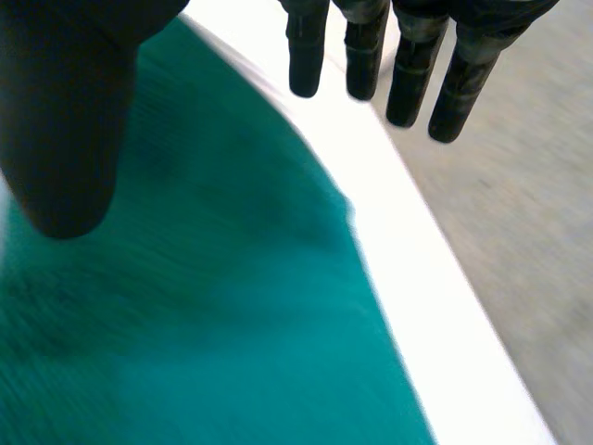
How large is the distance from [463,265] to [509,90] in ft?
1.023

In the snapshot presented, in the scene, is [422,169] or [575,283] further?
[422,169]

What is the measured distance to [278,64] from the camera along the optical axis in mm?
470

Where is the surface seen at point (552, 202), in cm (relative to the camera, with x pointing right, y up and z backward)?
(38.5, 2.5, -53.7)

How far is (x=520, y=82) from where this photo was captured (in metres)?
0.611

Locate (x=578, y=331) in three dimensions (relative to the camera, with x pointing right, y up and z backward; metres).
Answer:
(0.380, -0.149, -0.481)

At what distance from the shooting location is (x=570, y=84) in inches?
22.03

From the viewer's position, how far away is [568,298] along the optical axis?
49.6 centimetres

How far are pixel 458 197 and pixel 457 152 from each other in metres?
0.087

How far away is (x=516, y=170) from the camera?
581 mm

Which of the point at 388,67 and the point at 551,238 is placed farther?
the point at 388,67

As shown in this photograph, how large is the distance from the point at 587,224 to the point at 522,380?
235mm

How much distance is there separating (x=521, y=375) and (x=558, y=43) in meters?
0.523

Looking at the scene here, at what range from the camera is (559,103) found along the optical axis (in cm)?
56.4

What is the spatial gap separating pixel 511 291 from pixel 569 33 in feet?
1.388

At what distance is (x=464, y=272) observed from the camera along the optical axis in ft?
1.948

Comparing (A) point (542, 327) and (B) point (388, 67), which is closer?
(A) point (542, 327)

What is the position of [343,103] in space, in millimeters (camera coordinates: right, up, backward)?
(84, 196, -616)

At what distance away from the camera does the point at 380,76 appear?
0.812 m

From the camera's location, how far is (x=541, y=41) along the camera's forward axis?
60.5cm

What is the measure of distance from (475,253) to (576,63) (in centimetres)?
33.1
